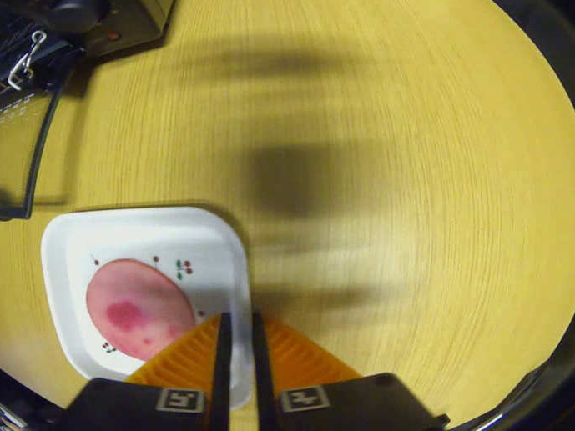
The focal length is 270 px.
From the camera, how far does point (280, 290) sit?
0.15 meters

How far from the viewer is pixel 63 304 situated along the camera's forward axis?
13.5 cm

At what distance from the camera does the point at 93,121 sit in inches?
6.24

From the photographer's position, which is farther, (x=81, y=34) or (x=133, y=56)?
(x=133, y=56)

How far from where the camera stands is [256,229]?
0.489 feet

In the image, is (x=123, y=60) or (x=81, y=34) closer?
(x=81, y=34)

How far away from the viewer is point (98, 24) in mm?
104

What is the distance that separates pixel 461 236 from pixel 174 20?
1.006 feet

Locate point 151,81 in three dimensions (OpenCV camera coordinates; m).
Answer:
(-0.099, -0.117, 0.159)

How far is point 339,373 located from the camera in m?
0.09

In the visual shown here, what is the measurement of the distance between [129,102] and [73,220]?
109 mm

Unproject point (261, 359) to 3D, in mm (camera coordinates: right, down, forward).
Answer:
(-8, 71, 99)

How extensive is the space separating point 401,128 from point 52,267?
0.861 feet

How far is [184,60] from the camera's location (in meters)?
0.16

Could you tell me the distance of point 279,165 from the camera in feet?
0.50

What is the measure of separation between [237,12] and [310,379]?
288mm

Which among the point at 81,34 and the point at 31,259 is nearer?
the point at 81,34

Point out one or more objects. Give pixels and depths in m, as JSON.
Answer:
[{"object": "white square plate", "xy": [77, 255], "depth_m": 0.146}]
